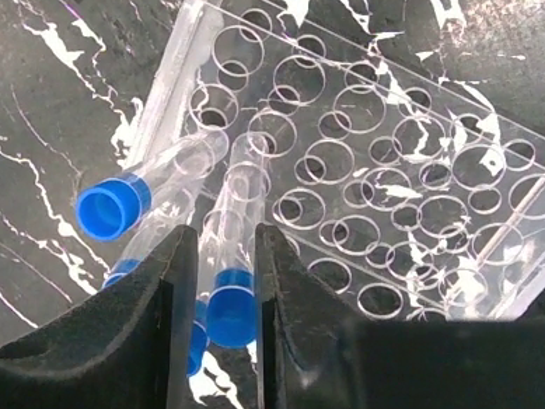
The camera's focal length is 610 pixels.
The surface at <45, 222>: more than 500 mm from the lens or not?
no
How distant is the surface at <164, 314> from the surface at <370, 95>?
Estimated: 118 mm.
Pick the nearer of the surface at <540, 245> and the surface at <164, 314>.
Closer: the surface at <164, 314>
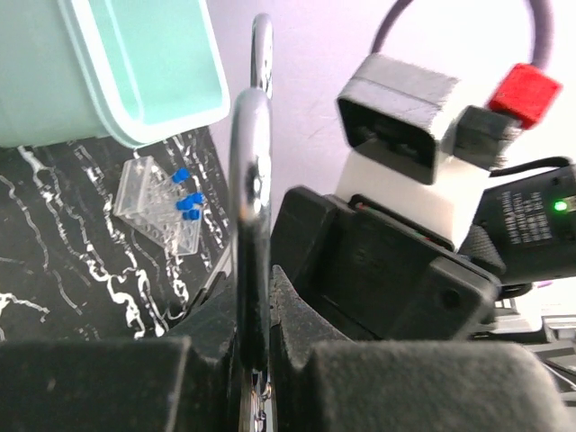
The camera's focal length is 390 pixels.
The surface at <263, 291>: more than 50 mm from the lens or not?
yes
How distant is the surface at <318, 333> from the surface at <366, 186>?
Estimated: 106 mm.
Pick the nearer of the surface at <476, 137> and the surface at <438, 43>.
Closer: the surface at <476, 137>
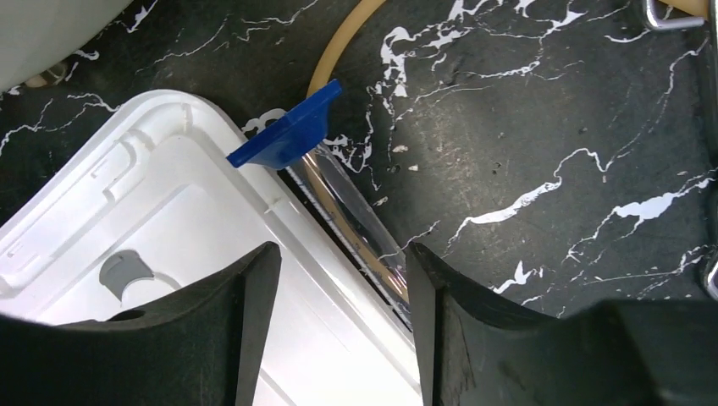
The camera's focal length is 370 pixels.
The surface at <249, 60>: more than 310 mm from the lens or not?
no
How distant is the surface at <642, 79> from the surface at <249, 60>?
Estimated: 185 mm.
Pick the nearer of the surface at <145, 266> and the surface at <671, 111>.
Closer: the surface at <671, 111>
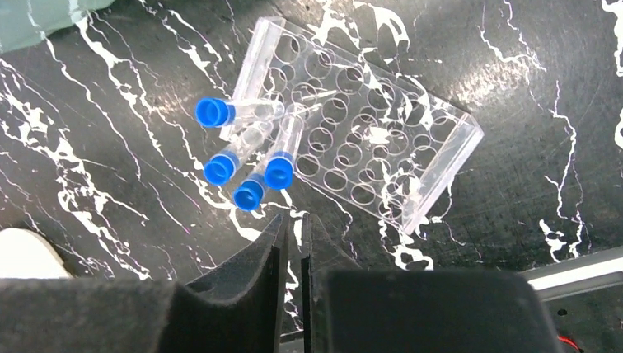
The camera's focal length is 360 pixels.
The surface at <583, 40>: more than 300 mm from the lens or not?
no
How distant is the surface at <305, 66> from the surface at <259, 129>?
Estimated: 49 mm.
Pick the nearer of the surface at <226, 0> and the surface at <166, 140>.
Closer: the surface at <226, 0>
